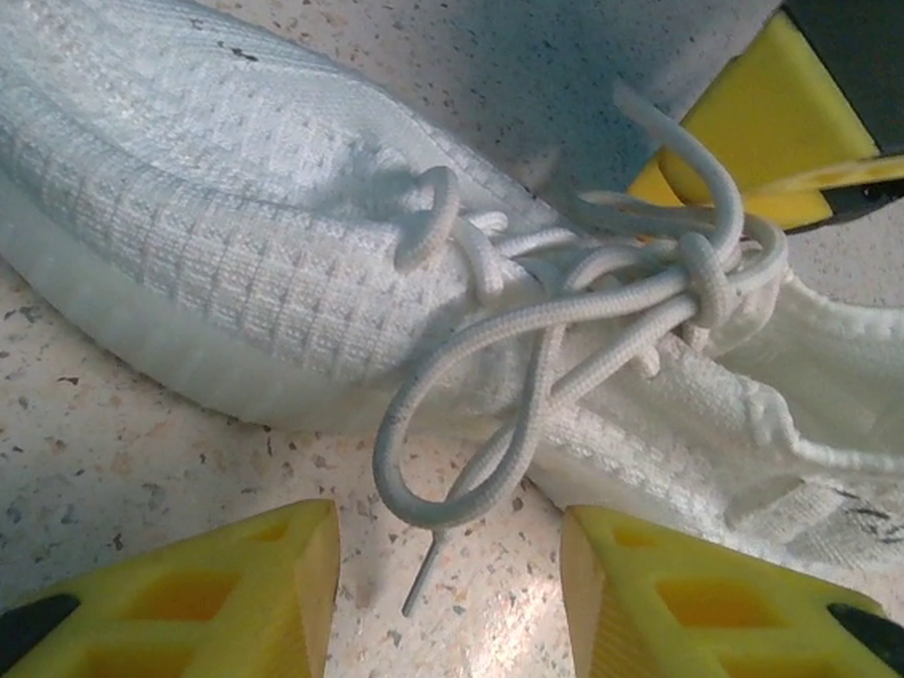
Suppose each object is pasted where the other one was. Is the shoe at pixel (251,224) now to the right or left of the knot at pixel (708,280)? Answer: right
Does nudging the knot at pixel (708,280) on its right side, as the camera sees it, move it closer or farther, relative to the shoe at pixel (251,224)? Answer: closer
